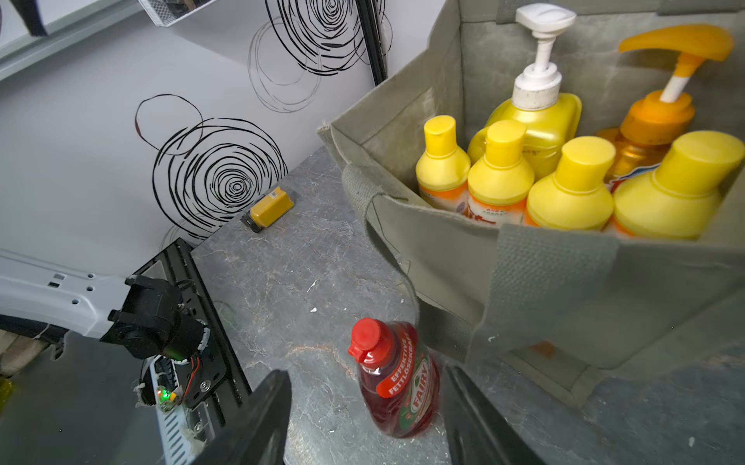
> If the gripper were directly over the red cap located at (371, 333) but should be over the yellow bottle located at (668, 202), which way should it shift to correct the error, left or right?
Right
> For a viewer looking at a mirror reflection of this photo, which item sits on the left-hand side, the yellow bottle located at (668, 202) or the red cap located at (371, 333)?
The yellow bottle
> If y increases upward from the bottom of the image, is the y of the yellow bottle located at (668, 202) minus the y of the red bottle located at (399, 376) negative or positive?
Positive
